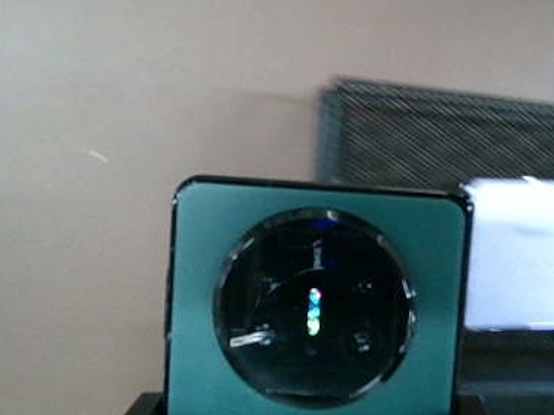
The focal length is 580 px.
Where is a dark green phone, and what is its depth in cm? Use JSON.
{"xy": [314, 369], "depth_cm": 13.7}
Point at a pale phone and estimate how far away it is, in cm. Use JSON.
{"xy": [530, 253], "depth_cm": 32.7}
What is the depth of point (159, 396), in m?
0.148
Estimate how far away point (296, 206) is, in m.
0.136
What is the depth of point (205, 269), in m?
0.137
